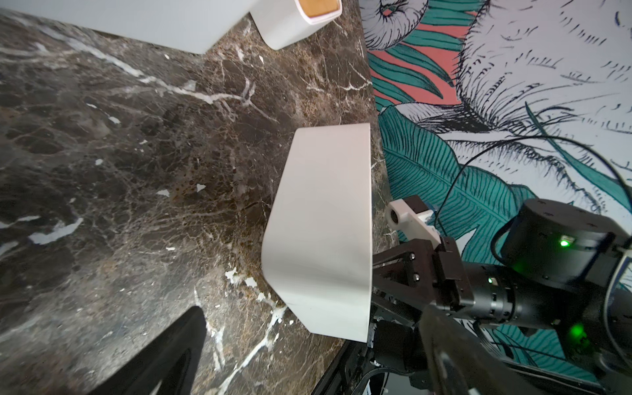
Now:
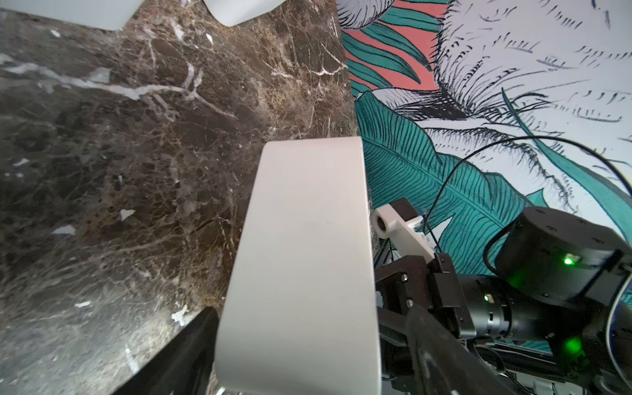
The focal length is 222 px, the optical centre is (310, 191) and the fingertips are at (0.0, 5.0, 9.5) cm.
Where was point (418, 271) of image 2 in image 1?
[425, 251]
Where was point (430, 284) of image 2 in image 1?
[435, 262]
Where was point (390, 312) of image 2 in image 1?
[397, 283]
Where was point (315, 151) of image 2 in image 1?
[332, 135]
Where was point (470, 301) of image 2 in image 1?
[474, 283]
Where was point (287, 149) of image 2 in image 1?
[311, 134]
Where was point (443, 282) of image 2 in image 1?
[446, 260]
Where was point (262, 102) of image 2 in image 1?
[299, 111]
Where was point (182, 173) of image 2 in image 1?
[238, 162]
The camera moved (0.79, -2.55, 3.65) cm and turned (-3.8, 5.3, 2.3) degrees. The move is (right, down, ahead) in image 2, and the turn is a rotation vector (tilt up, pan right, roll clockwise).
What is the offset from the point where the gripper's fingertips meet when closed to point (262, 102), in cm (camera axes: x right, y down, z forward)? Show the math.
Same point in image 1: (299, 111)
Lens distortion: small
With the camera's turn undone = (299, 111) rotated by (3.8, -5.3, -2.3) degrees = (274, 94)
Shift in x = 274 - 262 = 12 px
Pixels from centre = 274 - 310 = -36 px
Depth = (focal length × move right - pixels from centre × move ahead) / shift = (222 × 0.79 - (-36) × 3.65) / 12 = (175.38 - (-131.4)) / 12 = 306.78 / 12 = 25.6 cm
Right of the camera ≈ -5.5 cm
Down from the camera ≈ -9.6 cm
Offset = (right, down, depth) - fingertips = (-5.5, -9.6, 25.6) - (0.0, 5.0, 9.5) = (-5.5, -14.6, 16.1) cm
Between the fingers? no
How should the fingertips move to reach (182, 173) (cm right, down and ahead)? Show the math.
Same point in image 1: (238, 162)
Lens distortion: small
With the camera's turn undone = (238, 162) rotated by (3.8, -5.3, -2.3) degrees = (212, 149)
Shift in x = 212 - 182 = 30 px
Pixels from centre = 212 - 310 = -98 px
Depth = (focal length × move right - pixels from centre × move ahead) / shift = (222 × 0.79 - (-98) × 3.65) / 30 = (175.38 - (-357.7)) / 30 = 533.08 / 30 = 17.8 cm
Right of the camera = (x - centre x) × depth / focal length = (182 - 310) × 17.8 / 222 = -10.3 cm
Down from the camera = (y - centre y) × depth / focal length = (173 - 191) × 17.8 / 222 = -1.4 cm
Offset = (right, down, depth) - fingertips = (-10.3, -1.4, 17.8) - (0.0, 5.0, 9.5) = (-10.3, -6.4, 8.3) cm
Between the fingers? no
